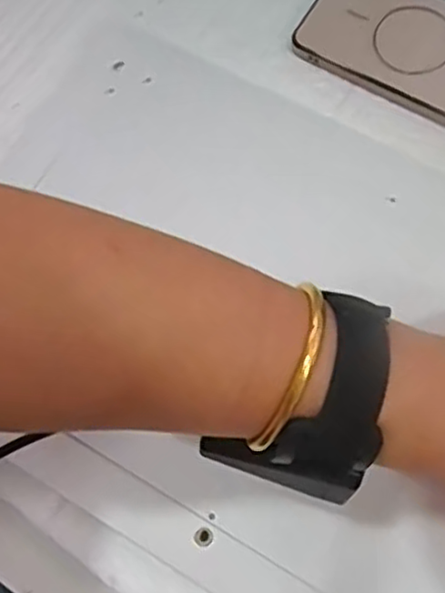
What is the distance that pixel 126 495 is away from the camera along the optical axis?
13.71 inches

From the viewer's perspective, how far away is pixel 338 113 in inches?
16.22

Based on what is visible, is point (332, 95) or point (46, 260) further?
point (332, 95)

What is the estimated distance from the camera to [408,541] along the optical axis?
325 mm

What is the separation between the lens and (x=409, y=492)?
1.086 ft

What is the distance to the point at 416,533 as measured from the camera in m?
0.326

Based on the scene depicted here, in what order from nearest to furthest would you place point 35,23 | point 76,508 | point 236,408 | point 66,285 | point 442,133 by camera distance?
point 66,285, point 236,408, point 76,508, point 442,133, point 35,23

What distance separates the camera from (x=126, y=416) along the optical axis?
231mm

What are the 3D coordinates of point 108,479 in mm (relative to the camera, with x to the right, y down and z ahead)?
(-56, 91, 349)

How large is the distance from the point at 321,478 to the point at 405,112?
236mm

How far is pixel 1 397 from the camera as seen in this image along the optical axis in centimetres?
21.9

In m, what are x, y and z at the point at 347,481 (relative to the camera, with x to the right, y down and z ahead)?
(0.052, 0.077, 0.285)

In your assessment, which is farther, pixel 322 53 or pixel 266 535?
pixel 322 53

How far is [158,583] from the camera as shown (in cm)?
35.0

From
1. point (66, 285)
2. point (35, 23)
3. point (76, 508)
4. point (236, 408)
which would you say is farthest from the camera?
point (35, 23)

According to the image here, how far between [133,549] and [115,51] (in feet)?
0.964

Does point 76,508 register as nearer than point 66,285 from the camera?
No

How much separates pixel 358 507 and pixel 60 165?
0.821 ft

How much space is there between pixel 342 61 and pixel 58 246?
27.4 centimetres

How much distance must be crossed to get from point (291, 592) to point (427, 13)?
34.0cm

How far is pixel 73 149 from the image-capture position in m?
0.403

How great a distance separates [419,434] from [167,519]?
0.154m

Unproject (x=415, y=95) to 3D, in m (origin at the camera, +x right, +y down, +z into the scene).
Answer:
(0.119, -0.124, 0.411)
